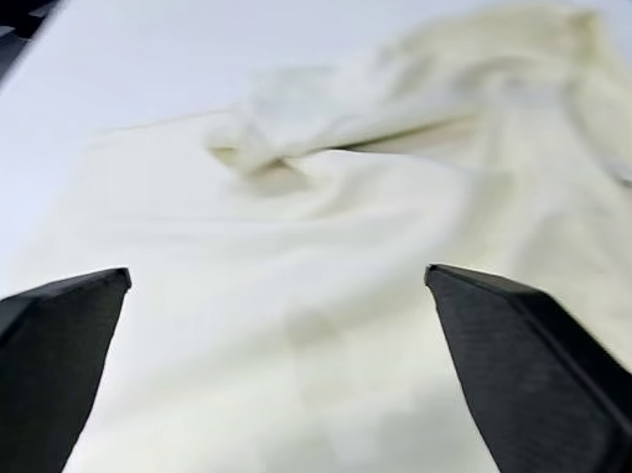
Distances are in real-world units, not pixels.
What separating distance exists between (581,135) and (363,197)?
126 millimetres

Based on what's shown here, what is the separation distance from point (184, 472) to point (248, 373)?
5.3 cm

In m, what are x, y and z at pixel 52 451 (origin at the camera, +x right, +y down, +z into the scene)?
(-0.048, 0.039, 0.063)

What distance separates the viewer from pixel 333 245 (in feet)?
0.729

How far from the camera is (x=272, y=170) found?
272 millimetres

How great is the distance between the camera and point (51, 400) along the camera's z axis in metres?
0.065

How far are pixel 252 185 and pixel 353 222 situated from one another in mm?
86

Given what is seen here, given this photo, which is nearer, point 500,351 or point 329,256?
point 500,351

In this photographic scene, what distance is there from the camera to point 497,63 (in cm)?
27.4

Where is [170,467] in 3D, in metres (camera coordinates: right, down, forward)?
(-0.070, 0.111, 0.169)

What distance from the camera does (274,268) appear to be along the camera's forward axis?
226 millimetres

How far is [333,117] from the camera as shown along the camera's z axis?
0.906 ft

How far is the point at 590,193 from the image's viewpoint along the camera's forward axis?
19.6cm

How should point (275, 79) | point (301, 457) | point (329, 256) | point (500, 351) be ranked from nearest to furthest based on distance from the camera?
1. point (500, 351)
2. point (301, 457)
3. point (329, 256)
4. point (275, 79)

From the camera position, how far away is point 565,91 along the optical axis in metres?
0.248

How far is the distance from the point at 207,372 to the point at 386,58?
10.14 inches

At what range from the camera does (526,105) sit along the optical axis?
24.8 cm

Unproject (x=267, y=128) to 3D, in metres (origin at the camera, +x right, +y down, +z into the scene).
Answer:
(-0.037, -0.081, 0.290)

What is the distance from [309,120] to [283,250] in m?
0.106

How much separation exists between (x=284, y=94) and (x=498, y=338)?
28.1 cm

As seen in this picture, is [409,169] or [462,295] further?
[409,169]

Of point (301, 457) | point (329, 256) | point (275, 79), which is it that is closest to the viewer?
point (301, 457)

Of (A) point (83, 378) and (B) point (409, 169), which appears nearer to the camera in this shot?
(A) point (83, 378)
